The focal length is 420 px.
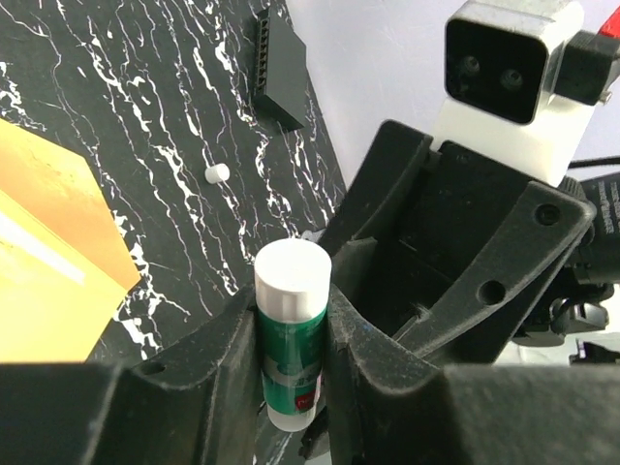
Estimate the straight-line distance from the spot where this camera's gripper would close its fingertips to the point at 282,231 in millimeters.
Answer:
462

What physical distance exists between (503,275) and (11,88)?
0.369 m

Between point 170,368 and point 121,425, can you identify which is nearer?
point 121,425

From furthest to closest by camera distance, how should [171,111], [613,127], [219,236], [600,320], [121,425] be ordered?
[613,127] > [219,236] > [171,111] > [600,320] > [121,425]

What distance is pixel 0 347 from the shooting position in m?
0.283

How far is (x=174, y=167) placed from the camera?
17.76 inches

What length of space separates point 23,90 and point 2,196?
0.298 ft

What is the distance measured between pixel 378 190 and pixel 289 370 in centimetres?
8.7

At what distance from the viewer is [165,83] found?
1.506ft

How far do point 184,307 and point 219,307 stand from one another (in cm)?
5.2

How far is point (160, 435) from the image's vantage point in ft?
0.155

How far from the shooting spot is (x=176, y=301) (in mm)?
426

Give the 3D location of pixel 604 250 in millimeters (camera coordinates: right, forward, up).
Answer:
(143, 205, -9)

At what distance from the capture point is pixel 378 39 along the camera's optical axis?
72.5cm

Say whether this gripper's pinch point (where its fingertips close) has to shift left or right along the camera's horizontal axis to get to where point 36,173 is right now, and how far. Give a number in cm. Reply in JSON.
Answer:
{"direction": "left", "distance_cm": 20.0}

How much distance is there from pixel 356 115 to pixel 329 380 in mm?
735

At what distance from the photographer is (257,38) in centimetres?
63.1

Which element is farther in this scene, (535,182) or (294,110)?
(294,110)

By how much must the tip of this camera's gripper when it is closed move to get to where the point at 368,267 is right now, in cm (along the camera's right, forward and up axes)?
(3.3, 3.6, 0.4)

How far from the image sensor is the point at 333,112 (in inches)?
31.61

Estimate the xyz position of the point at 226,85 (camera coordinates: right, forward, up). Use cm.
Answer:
(-11.1, 55.0, 19.3)

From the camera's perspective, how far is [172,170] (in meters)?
0.449

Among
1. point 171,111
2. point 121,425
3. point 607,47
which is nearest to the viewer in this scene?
point 121,425

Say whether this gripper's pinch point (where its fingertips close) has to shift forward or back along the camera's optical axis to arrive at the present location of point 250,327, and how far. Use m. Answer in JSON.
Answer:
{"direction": "back", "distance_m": 0.048}

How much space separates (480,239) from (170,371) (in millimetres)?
138

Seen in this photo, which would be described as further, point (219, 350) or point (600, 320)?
point (600, 320)

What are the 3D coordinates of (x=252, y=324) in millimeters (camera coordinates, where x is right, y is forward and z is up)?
(-15, 106, -23)
